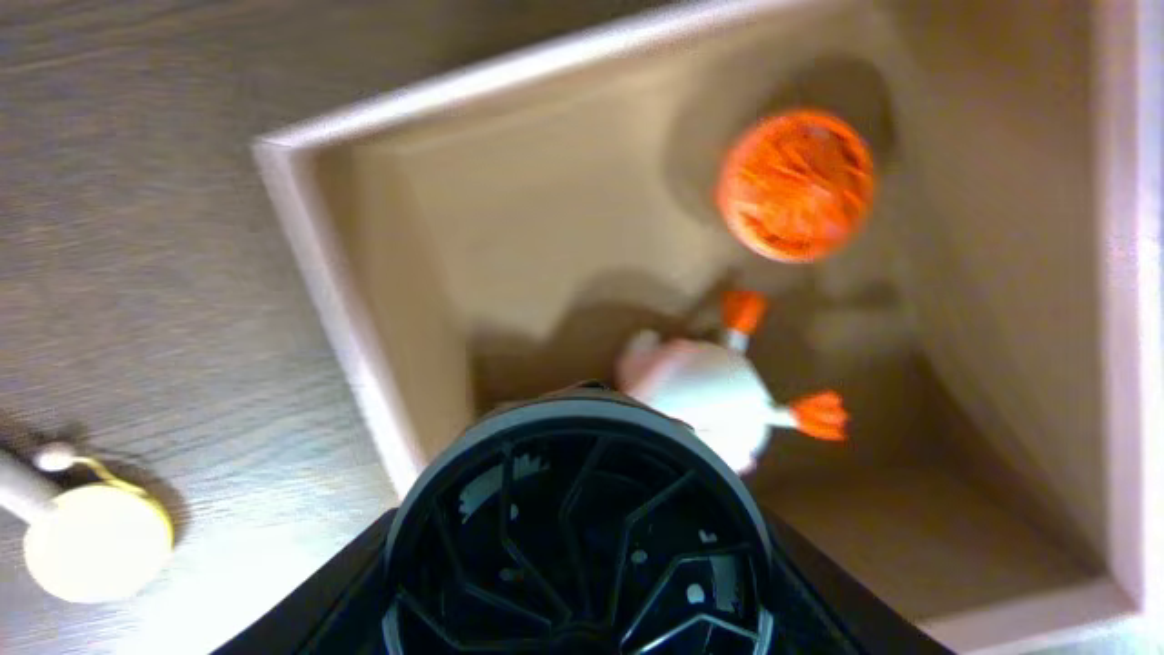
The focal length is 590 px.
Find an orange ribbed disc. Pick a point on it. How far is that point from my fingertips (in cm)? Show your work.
Where the fingertips would meet: at (579, 538), depth ~ 9.5 cm
Orange ribbed disc: at (793, 193), depth ~ 20.3 cm
Ahead = object depth - fingertip depth = 20.3 - 9.5 = 10.8 cm
Right of the fingertips ~ 7.3 cm
Down from the fingertips ~ -8.0 cm
Straight-line distance = sqrt(ahead**2 + right**2 + down**2) = sqrt(10.8**2 + 7.3**2 + (-8.0)**2) = 15.3 cm
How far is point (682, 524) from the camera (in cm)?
8.3
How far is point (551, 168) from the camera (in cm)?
22.3
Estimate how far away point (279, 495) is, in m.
0.26
